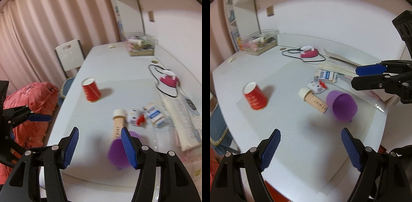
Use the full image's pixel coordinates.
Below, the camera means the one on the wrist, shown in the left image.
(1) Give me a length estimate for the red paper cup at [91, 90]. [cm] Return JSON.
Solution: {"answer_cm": 10.0}
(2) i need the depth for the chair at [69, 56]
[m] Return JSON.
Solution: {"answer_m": 1.091}
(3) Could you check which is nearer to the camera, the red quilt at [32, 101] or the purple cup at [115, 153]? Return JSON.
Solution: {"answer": "purple cup"}
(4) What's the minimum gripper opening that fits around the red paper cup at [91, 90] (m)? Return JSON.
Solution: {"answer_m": 0.056}
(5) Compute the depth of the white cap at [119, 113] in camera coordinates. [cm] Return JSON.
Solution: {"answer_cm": 27.8}
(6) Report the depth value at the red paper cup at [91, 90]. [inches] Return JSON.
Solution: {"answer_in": 14.2}
